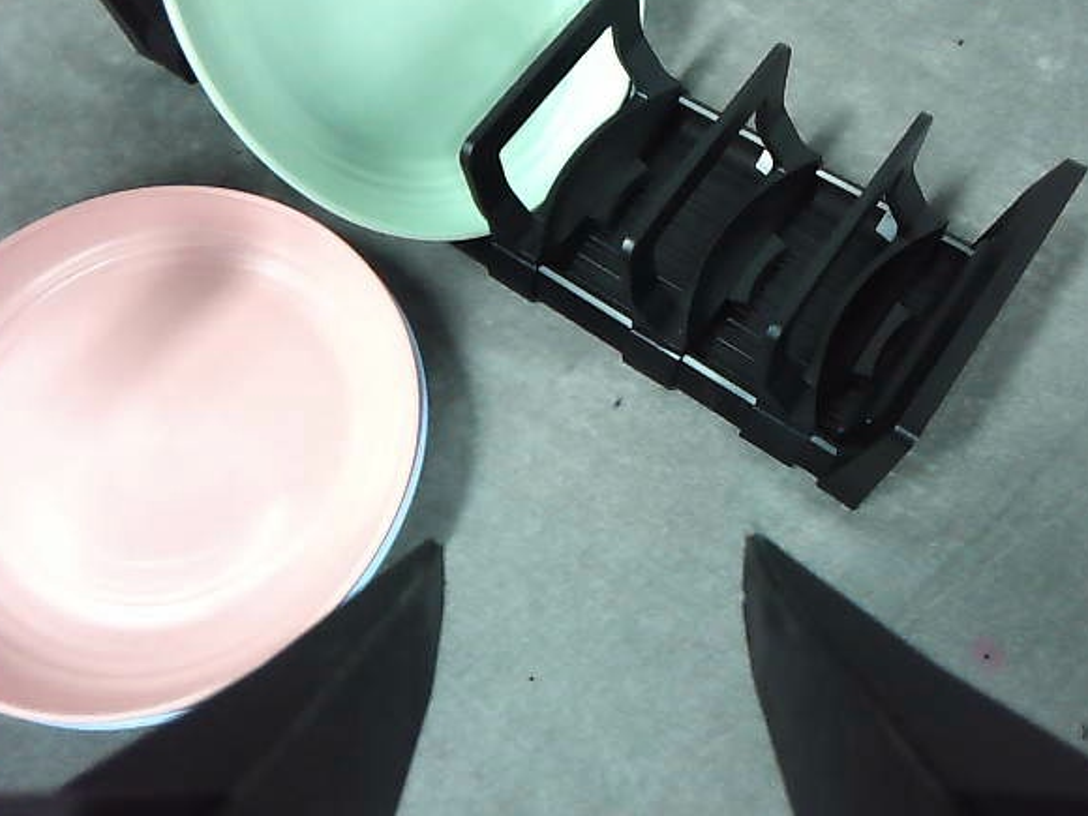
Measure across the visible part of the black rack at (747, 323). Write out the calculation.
Actual span ~ 17.8 cm
Edge pixels: (537, 59), (977, 343)
Span in pixels = sqrt((977 - 537)**2 + (343 - 59)**2) = 524 px
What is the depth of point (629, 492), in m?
0.325
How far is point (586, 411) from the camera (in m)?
0.339
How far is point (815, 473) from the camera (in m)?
0.320
